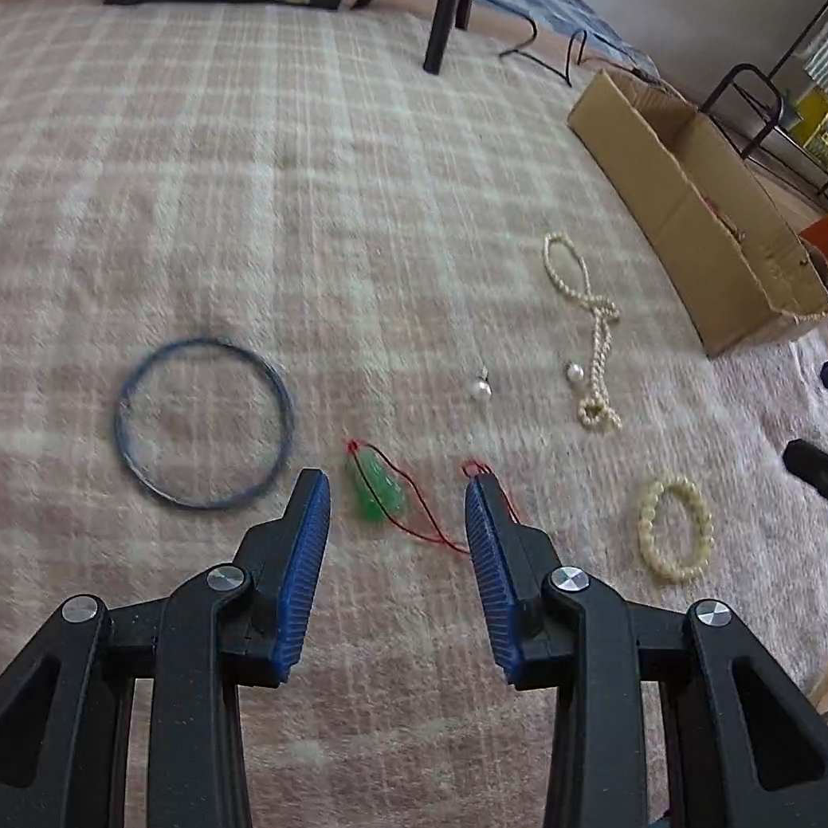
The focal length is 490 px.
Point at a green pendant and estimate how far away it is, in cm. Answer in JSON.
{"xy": [386, 485], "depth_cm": 18.9}
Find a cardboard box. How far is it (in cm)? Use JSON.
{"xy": [735, 262], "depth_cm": 25.6}
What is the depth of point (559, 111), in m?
0.397
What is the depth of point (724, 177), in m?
0.390
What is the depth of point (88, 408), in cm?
16.4
